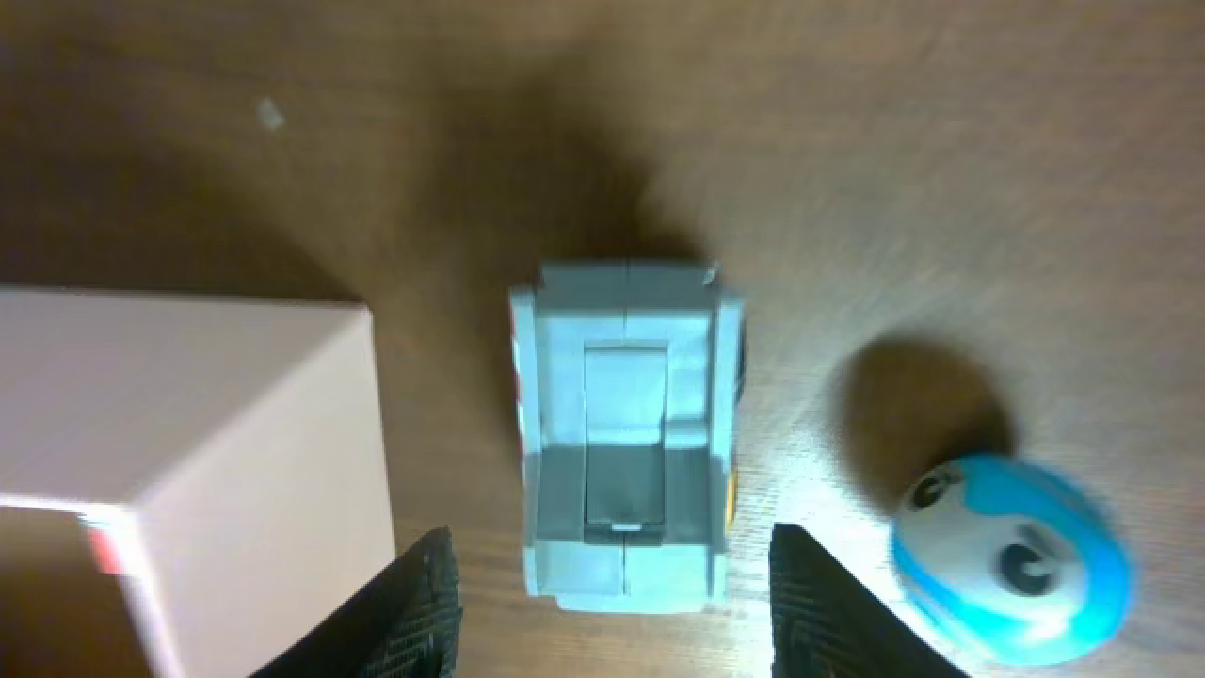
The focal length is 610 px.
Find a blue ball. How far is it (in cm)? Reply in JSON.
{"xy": [1010, 556], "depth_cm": 15.9}
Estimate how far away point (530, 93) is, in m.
0.172
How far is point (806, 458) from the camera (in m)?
0.209
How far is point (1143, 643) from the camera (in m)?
0.230
